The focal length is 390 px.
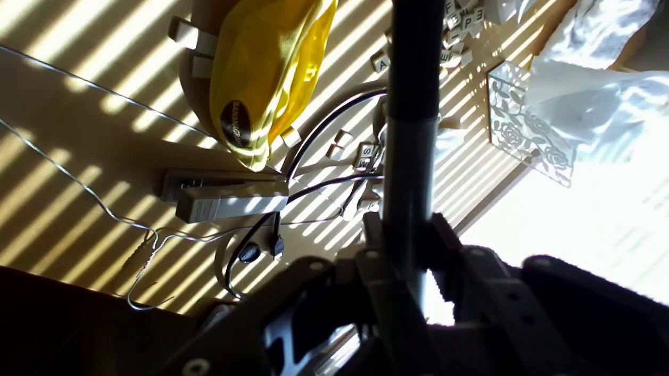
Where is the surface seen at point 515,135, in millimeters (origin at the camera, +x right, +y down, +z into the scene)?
(291, -84, 627)

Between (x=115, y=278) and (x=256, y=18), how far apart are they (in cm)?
33.4

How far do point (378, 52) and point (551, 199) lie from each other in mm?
612

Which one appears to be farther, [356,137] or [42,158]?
[356,137]

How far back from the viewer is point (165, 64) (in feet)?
1.161

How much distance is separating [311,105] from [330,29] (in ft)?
0.284

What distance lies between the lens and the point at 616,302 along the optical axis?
4.01 inches

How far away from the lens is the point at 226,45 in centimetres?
35.5

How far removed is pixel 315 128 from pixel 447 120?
0.234 meters

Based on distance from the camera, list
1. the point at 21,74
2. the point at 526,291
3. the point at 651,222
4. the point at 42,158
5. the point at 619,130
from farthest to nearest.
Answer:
1. the point at 651,222
2. the point at 619,130
3. the point at 42,158
4. the point at 21,74
5. the point at 526,291

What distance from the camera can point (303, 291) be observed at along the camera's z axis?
108 mm

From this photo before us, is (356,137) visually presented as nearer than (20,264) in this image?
No

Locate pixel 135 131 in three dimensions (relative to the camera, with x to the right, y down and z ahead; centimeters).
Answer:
(-19.0, -5.4, 37.3)

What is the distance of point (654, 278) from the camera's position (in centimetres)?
76.8

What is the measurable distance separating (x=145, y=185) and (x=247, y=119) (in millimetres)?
137

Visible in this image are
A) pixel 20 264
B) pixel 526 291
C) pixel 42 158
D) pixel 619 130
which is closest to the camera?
pixel 526 291

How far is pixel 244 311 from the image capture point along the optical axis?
0.326 ft

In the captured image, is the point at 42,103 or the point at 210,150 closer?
the point at 42,103

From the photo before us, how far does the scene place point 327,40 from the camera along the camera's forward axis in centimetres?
39.7

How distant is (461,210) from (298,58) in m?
0.547

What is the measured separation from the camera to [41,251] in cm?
39.0

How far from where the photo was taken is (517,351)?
7.9 cm

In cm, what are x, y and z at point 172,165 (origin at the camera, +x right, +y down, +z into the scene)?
(-17.1, -2.4, 41.2)
